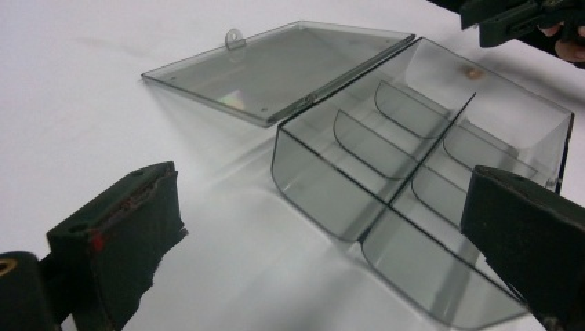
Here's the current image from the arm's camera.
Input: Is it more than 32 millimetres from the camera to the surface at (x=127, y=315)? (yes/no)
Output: Yes.
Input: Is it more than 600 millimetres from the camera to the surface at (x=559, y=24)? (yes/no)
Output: No.
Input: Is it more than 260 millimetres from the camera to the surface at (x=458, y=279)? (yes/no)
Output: No.
